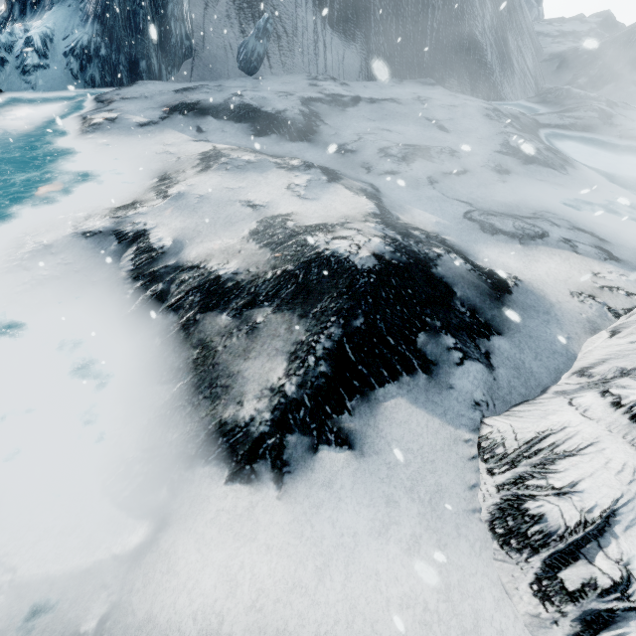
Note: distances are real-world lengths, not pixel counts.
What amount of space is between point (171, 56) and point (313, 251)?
14.7 meters

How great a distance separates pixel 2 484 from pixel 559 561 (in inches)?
182

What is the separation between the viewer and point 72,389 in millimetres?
3570

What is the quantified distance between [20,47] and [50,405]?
15.2 metres

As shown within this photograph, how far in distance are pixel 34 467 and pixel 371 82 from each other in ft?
59.2

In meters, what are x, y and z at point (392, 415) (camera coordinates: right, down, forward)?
(0.76, 1.00, 3.25)

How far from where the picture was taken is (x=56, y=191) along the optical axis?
21.7ft

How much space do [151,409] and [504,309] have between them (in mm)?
4512

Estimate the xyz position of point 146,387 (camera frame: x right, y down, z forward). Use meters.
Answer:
(-1.89, 0.76, 3.51)

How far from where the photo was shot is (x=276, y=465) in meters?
2.88

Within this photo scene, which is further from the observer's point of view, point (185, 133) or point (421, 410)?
point (185, 133)

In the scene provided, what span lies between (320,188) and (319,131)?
447 centimetres

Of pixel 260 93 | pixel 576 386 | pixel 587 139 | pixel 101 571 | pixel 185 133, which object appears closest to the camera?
pixel 101 571

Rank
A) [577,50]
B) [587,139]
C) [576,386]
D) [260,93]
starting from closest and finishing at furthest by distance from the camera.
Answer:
[576,386] < [260,93] < [587,139] < [577,50]

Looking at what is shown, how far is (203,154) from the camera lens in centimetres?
772

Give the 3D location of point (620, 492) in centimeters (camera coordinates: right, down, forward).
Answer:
(218, 125, 229)

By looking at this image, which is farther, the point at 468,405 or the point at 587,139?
the point at 587,139

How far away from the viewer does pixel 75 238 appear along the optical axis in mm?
5109

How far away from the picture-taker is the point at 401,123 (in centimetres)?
1132

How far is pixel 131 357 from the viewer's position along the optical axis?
380 cm

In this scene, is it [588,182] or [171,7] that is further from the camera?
[171,7]

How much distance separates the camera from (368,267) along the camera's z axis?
4.04 m

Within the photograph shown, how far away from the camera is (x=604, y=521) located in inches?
88.0
